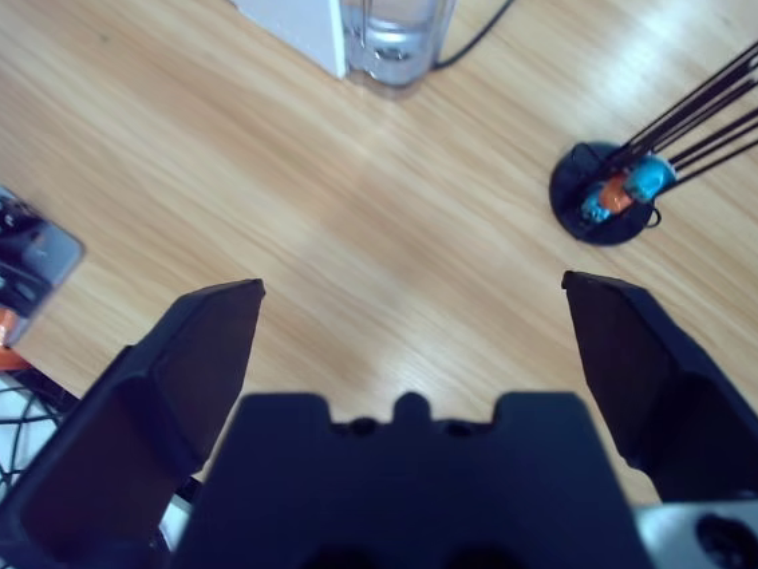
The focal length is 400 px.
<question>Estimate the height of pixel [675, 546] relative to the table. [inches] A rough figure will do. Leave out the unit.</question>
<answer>13</answer>
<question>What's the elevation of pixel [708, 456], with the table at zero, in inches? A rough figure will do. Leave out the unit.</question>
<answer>12</answer>
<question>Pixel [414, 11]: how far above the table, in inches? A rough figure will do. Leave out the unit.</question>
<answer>4</answer>
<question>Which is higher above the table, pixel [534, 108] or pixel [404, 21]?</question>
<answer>pixel [404, 21]</answer>
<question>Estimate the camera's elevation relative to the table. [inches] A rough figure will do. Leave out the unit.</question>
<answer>15</answer>
